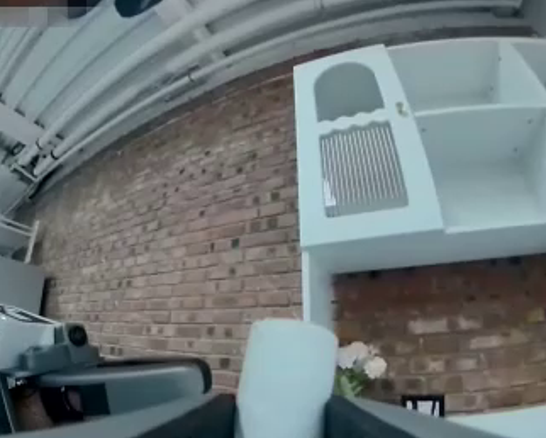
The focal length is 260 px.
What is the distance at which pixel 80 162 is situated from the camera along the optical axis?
2.229 m

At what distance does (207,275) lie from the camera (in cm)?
105.0

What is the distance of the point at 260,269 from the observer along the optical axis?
966mm

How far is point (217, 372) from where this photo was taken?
84.8 cm

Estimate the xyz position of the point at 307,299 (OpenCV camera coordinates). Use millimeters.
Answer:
(74, 170, 521)

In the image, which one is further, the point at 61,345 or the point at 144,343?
the point at 144,343

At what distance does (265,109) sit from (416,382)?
4.526 ft

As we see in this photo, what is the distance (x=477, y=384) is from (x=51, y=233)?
9.925ft

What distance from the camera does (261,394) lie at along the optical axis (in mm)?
85

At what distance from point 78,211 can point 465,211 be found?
2445 millimetres

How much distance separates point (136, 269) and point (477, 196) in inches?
59.92

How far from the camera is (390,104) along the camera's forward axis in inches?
25.01

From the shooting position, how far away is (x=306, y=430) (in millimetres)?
79

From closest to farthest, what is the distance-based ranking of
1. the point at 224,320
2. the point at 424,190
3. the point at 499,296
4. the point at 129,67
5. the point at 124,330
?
the point at 424,190, the point at 499,296, the point at 224,320, the point at 124,330, the point at 129,67

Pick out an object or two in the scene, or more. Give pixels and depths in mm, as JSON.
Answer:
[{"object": "little white roll", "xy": [285, 398], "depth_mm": 83}]

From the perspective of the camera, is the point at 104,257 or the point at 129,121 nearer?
the point at 104,257

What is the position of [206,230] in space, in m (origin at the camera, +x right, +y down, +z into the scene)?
(-0.306, 0.046, 1.158)

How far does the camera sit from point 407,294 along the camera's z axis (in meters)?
0.712
